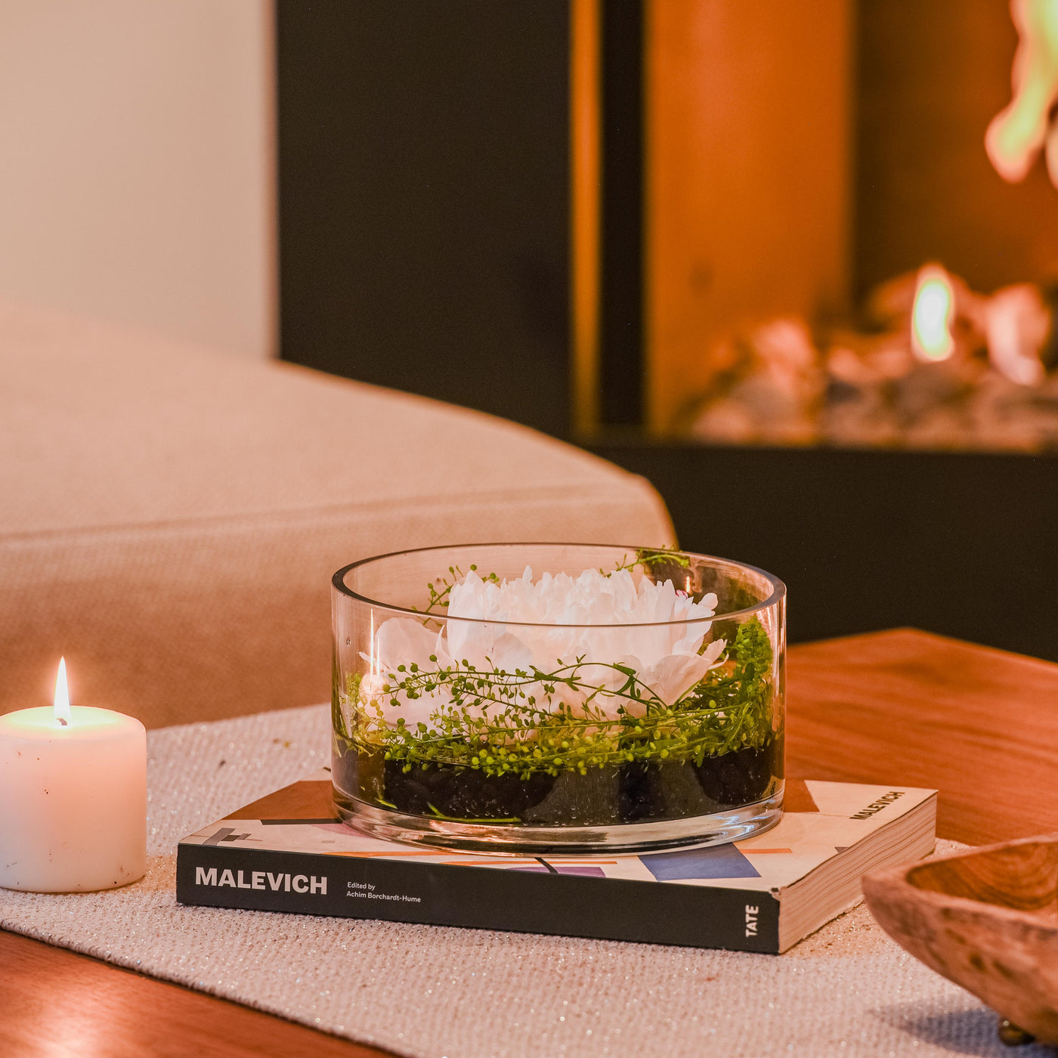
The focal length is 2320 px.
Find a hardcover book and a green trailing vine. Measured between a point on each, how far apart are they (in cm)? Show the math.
Hardcover book: at (568, 886), depth ≈ 97.2 cm
Green trailing vine: at (562, 727), depth ≈ 98.6 cm
Gap across the image ≈ 6.6 cm
Depth gap = 98.6 - 97.2 = 1.4 cm
Total distance = sqrt(gap across the image^2 + depth gap^2) = sqrt(6.6^2 + 1.4^2) = 6.7 cm
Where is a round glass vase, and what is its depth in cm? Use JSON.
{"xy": [557, 700], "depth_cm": 98.6}
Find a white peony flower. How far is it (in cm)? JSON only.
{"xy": [558, 640], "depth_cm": 98.0}
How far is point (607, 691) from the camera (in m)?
0.983
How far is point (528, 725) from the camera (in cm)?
98.7
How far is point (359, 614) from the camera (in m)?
1.031
